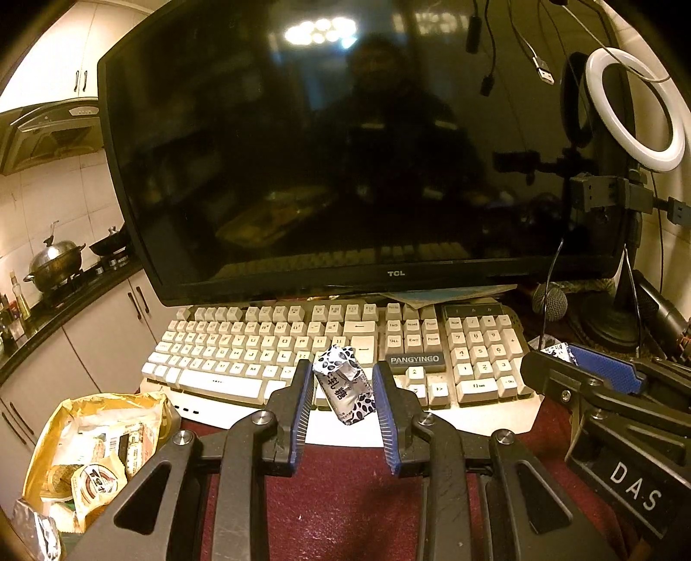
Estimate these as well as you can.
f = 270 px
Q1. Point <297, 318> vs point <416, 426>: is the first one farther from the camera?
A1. Yes

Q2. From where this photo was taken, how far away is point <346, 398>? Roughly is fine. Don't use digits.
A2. Eleven centimetres

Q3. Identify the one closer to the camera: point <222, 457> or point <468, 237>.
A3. Point <222, 457>

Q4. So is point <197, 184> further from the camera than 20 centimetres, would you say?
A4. Yes

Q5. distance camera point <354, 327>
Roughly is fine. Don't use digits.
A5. Twenty-seven centimetres

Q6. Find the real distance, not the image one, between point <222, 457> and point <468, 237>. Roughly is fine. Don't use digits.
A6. Twenty-eight centimetres

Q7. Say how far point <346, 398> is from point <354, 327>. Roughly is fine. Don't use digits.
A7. Sixteen centimetres

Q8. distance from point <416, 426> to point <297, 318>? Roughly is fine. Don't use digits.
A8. Twenty-three centimetres

